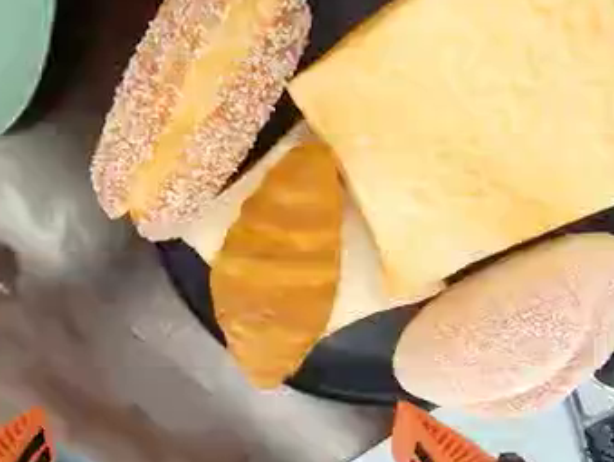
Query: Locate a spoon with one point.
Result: not in frame
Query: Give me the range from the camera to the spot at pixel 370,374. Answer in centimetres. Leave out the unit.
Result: 27.1
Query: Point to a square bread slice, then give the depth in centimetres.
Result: 497,86, 18.4 cm
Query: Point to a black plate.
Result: 350,379
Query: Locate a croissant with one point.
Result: 281,267
